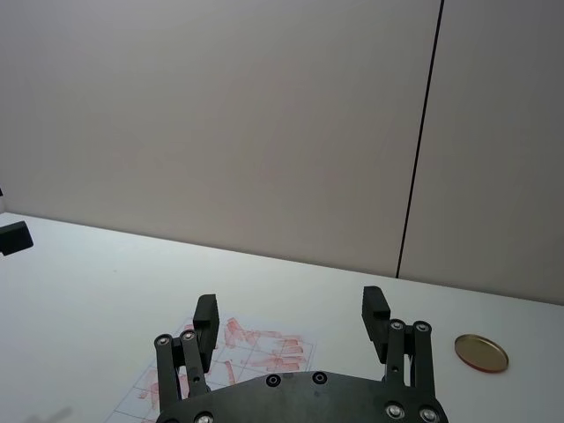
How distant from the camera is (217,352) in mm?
461

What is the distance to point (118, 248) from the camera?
2.265 feet

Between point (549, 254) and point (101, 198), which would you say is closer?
point (549, 254)

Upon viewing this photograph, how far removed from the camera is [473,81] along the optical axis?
530mm

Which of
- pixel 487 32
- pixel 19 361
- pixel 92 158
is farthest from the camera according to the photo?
pixel 92 158

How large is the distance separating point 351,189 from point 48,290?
21.17 inches

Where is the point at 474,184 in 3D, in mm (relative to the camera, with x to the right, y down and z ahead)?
(318, -45, 573)

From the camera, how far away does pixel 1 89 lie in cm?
72.1

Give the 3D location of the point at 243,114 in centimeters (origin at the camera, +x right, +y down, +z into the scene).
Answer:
(-7.3, -17.7, 62.9)

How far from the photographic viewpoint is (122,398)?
0.40 meters

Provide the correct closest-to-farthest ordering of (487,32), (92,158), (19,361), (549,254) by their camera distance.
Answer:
(19,361), (487,32), (549,254), (92,158)

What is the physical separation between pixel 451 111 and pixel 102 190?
27.53 inches

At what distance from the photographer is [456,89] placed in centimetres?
53.9

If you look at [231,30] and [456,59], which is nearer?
[456,59]

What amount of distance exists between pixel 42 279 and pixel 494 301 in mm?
778

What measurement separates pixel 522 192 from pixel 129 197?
2.424 ft

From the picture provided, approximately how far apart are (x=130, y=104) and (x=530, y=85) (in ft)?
2.25

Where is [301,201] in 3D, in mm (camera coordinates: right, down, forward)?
(34, -19, 652)

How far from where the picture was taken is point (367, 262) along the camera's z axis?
2.165 feet

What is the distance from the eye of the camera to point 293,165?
635 mm

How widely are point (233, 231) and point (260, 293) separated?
0.537 ft

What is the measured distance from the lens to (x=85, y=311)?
1.713ft

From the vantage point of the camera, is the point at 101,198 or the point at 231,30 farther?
the point at 101,198
